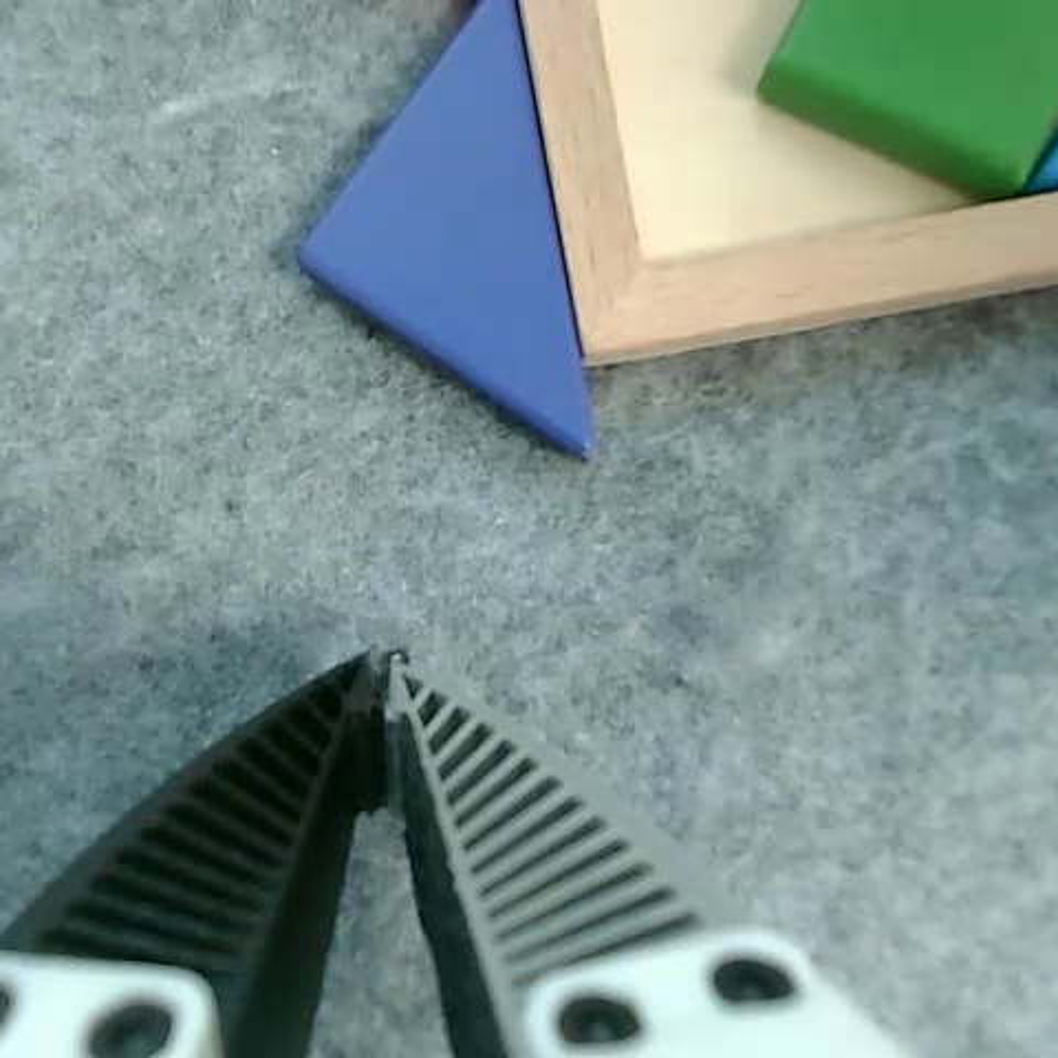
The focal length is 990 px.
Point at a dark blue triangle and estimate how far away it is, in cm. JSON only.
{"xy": [463, 232], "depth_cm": 12.8}
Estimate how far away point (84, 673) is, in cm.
13.7
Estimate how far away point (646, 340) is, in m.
0.125
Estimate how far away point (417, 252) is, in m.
0.128
